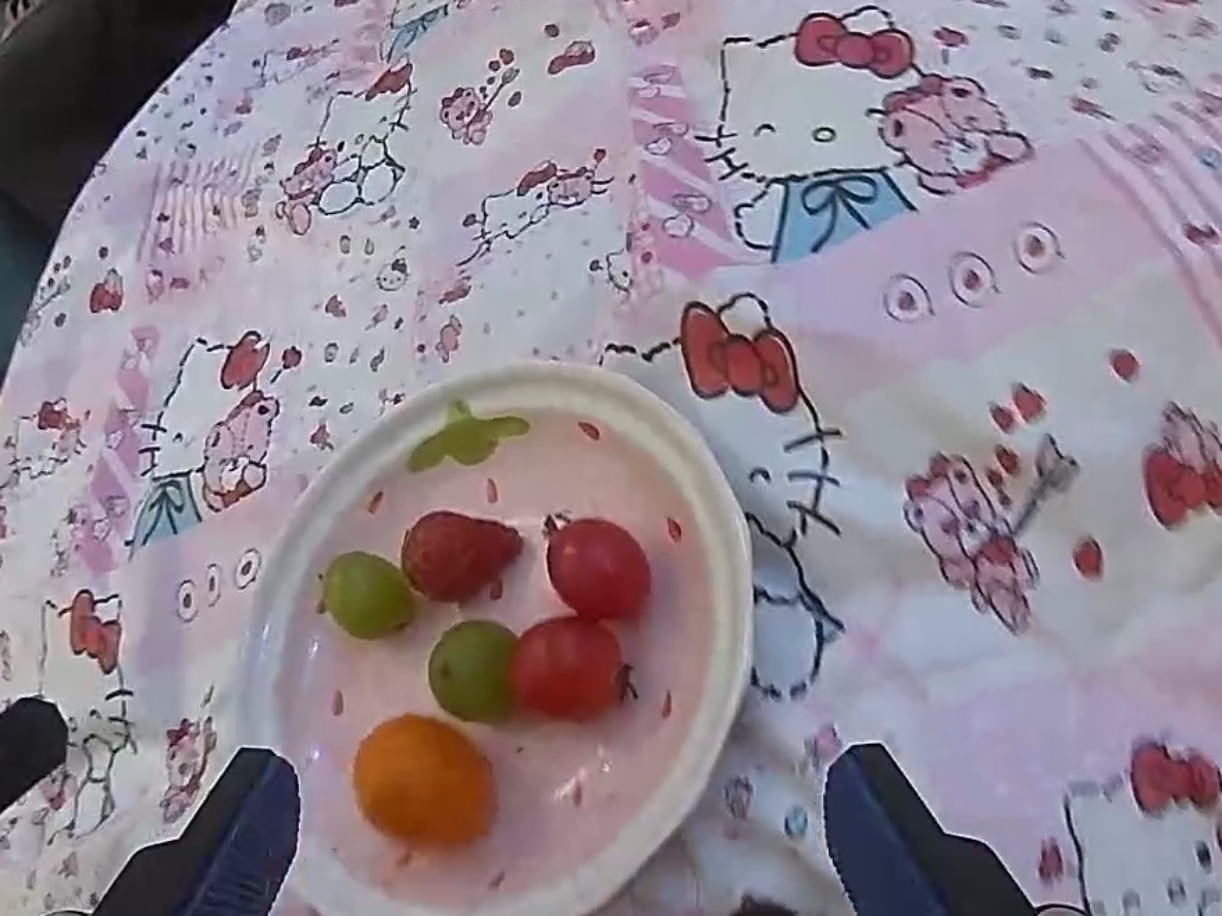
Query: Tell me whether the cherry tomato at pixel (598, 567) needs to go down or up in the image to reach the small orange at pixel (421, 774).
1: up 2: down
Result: 2
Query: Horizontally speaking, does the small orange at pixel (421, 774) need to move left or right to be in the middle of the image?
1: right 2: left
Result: 1
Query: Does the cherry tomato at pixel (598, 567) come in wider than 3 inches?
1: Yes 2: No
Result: 2
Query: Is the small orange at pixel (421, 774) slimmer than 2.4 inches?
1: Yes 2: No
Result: 1
